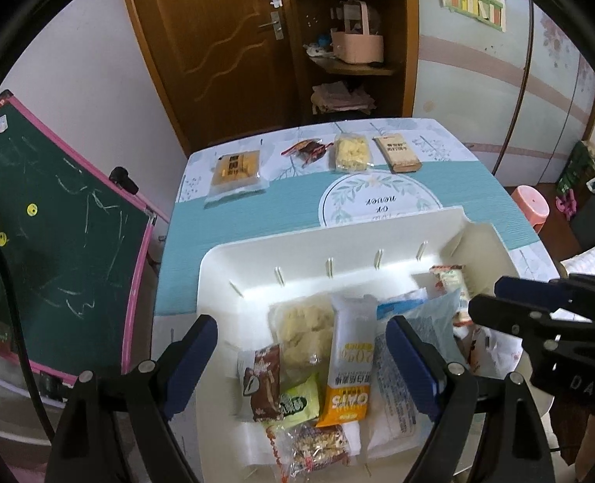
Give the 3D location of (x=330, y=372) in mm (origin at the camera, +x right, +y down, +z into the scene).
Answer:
(28, 111, 181)

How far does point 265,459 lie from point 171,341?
7.40 inches

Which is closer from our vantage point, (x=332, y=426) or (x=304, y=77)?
(x=332, y=426)

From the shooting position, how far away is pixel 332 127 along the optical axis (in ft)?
1.702

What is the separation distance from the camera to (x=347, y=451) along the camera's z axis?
0.157 meters

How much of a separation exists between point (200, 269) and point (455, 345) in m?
0.241

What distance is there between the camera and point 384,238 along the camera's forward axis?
0.814 feet

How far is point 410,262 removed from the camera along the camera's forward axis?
284 mm

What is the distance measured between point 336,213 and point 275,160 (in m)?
0.189

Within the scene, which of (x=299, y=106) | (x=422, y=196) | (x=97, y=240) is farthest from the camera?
(x=299, y=106)

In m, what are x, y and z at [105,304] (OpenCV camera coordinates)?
(-0.428, 0.132, 0.392)

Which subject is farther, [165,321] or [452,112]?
[452,112]

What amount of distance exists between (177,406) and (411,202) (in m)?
0.386

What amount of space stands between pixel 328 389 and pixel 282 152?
435 mm

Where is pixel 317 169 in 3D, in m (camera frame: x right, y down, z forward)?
(0.036, -0.132, 0.423)

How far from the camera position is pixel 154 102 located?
42.56 inches

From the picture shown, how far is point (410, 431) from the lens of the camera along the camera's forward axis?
0.462ft

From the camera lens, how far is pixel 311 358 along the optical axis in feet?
0.680

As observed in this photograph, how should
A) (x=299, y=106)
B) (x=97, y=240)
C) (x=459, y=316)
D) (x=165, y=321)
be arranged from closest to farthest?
(x=459, y=316)
(x=165, y=321)
(x=97, y=240)
(x=299, y=106)

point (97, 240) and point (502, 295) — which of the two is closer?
point (502, 295)

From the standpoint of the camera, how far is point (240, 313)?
0.274 meters

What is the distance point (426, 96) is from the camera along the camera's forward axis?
0.777 m

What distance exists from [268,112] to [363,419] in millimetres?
1621
